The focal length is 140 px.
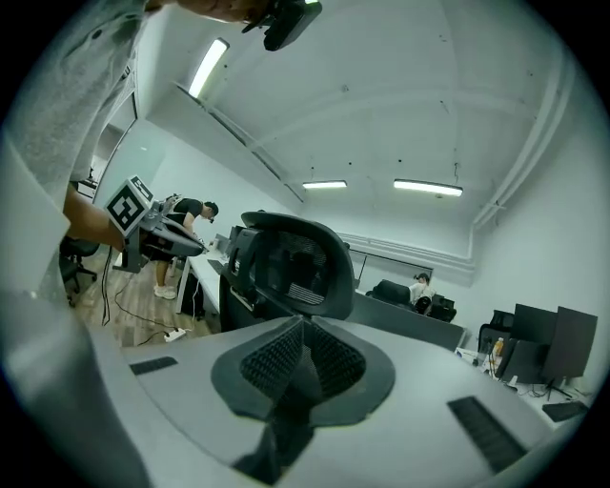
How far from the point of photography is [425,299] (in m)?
1.940

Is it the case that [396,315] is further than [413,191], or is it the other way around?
[413,191]

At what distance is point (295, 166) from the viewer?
3820mm

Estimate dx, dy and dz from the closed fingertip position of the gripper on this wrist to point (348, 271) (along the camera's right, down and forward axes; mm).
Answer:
(77, -8, 123)

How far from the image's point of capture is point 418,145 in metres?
1.816

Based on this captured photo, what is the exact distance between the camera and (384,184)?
121.42 inches

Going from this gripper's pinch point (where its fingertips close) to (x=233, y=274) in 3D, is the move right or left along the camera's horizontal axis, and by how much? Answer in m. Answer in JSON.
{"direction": "left", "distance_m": 0.126}

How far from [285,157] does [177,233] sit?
410.3cm

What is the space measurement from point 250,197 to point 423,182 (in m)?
3.998

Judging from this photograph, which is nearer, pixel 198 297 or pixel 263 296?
pixel 263 296

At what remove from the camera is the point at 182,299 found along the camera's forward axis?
1281 mm

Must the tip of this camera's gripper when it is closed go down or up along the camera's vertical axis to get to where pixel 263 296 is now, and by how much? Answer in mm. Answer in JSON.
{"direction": "down", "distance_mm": 41}

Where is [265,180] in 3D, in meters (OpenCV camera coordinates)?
(-1.226, -1.901, 4.039)

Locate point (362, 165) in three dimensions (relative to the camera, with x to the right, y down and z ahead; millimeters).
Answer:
(1283, -1781, 2909)

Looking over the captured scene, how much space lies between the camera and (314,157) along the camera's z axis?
3.238 metres

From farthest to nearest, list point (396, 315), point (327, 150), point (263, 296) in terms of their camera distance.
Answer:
point (327, 150), point (396, 315), point (263, 296)

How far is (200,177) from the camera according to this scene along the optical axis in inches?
106.42

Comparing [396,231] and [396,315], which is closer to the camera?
[396,315]

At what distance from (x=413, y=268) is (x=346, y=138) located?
339.2 cm

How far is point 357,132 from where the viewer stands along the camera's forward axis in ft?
7.050

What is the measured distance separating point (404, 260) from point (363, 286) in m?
1.307

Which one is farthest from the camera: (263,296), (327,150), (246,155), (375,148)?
(246,155)

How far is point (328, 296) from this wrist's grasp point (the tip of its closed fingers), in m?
0.138

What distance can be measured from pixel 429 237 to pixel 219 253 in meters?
4.229

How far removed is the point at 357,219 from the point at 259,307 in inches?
159.35

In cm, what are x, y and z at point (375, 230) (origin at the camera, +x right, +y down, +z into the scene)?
(181.3, -35.5, 356.3)

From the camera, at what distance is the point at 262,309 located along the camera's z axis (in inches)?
9.14
